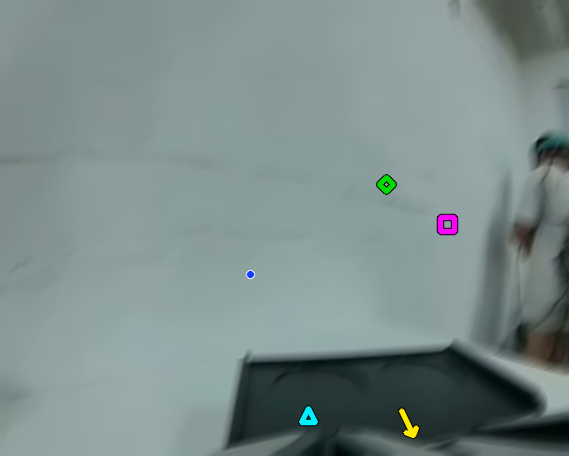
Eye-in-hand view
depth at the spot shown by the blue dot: 0.45 m
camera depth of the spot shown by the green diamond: 0.65 m
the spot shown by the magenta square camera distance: 0.85 m
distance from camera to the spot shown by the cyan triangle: 0.15 m
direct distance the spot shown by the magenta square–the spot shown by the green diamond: 0.38 m
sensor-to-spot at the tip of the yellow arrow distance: 0.12 m
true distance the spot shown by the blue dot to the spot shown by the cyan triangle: 0.30 m
